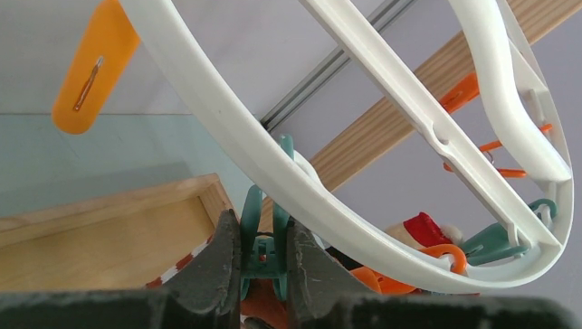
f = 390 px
Input: Which sits in front relative to the camera, the spot at <188, 235> or the spot at <374, 178>?
A) the spot at <188, 235> B) the spot at <374, 178>
Output: A
Input: camera to the spot at <170, 213> longer than camera to the spot at <52, 168>?
A) No B) Yes
Output: B
Input: I want to know how far the spot at <327, 110> is from the camera.
A) 33 in B) 20 in
Output: A
Input: Estimate the true distance between the spot at <170, 213> and the spot at <52, 168>.
A) 7 in B) 14 in
Output: A
Input: How far into the scene is the spot at <59, 275>, counting from the camera?
A) 26 in B) 17 in
Output: B
Input: How much distance separates the camera from the spot at <289, 244>?
A) 1 in B) 4 in C) 2 in
Output: B
